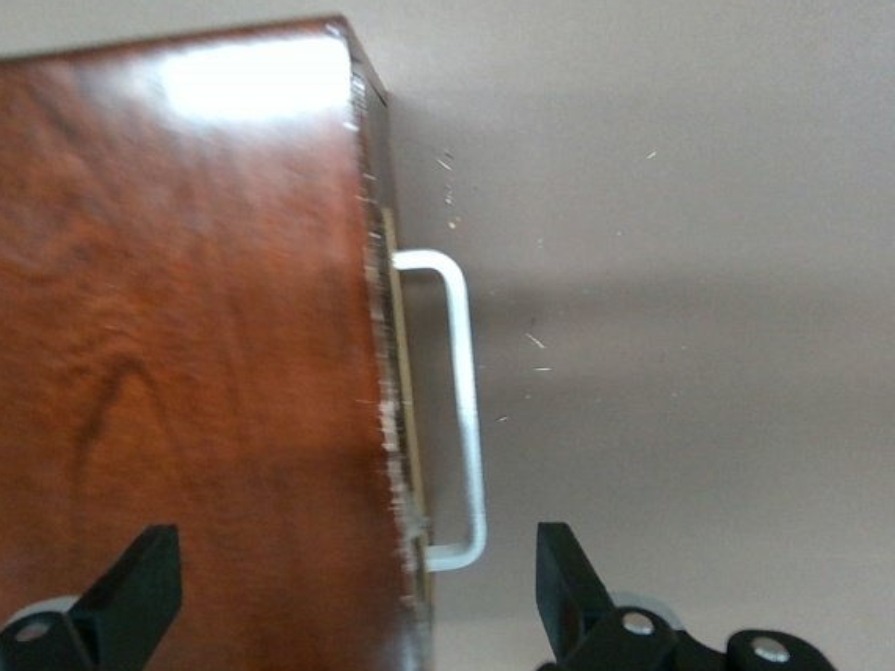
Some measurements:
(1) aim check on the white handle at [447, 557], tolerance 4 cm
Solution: no
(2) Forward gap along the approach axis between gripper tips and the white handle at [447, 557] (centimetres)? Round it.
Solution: Looks like 14 cm.
